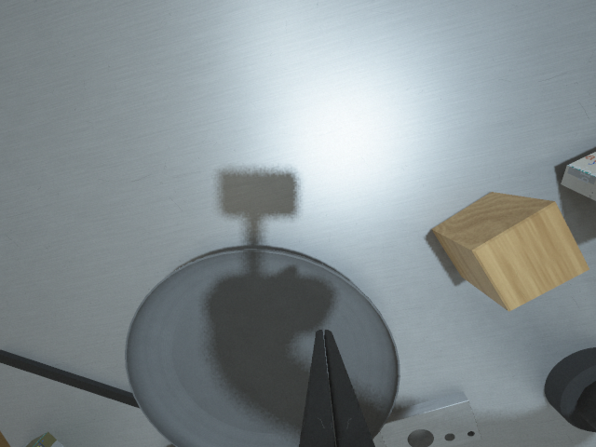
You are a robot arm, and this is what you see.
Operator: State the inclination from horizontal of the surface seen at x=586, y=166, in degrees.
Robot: 62
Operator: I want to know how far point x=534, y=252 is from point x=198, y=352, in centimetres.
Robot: 31.5
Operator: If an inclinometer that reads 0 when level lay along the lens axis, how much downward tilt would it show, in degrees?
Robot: 76
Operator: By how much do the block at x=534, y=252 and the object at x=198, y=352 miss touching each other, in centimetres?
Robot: 8.2
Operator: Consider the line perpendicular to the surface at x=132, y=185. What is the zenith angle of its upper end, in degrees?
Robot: 0
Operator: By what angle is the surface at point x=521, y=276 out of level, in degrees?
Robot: 0
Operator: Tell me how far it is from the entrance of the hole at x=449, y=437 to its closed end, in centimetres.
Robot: 0.5
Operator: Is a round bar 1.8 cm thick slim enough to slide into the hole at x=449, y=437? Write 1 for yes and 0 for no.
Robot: 0
